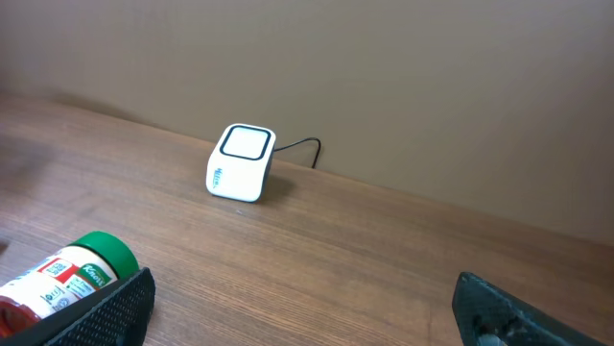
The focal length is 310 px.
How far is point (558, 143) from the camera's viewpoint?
521mm

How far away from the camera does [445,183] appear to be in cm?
59.8

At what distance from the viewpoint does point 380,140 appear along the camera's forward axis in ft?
1.971

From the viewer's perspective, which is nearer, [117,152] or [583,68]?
[583,68]

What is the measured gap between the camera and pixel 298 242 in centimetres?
42.4

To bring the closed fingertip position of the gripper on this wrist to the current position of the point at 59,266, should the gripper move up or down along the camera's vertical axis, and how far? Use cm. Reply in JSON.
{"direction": "down", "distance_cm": 3.9}

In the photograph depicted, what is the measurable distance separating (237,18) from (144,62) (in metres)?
0.247

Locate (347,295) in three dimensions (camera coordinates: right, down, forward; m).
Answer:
(0.050, 0.140, 0.353)

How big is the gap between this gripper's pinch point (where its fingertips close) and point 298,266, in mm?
299

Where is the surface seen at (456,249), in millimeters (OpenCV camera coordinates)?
(232, 118, 472)

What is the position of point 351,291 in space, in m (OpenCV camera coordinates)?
(0.055, 0.138, 0.358)

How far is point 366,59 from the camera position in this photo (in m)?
0.552

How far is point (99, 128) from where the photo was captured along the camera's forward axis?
669 mm

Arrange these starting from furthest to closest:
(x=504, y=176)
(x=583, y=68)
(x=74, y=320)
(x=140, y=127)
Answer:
(x=140, y=127) > (x=504, y=176) > (x=583, y=68) > (x=74, y=320)

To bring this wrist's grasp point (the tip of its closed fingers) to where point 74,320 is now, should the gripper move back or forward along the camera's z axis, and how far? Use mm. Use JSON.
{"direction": "back", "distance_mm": 31}

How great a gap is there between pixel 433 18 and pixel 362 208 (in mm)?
331

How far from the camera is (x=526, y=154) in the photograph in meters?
0.540

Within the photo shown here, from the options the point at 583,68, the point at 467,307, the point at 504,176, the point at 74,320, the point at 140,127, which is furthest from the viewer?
the point at 140,127

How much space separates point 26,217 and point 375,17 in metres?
0.579

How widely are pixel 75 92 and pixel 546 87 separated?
99.2 cm

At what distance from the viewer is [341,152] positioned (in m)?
0.632

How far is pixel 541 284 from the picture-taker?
1.402ft

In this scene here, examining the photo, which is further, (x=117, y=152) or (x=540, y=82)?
(x=117, y=152)

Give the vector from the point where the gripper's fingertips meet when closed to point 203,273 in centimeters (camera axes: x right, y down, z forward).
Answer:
(-11.2, 7.8, 25.2)

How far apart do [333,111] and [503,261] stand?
377 millimetres

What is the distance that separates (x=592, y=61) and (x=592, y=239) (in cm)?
32.1

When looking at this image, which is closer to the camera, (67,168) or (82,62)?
(67,168)
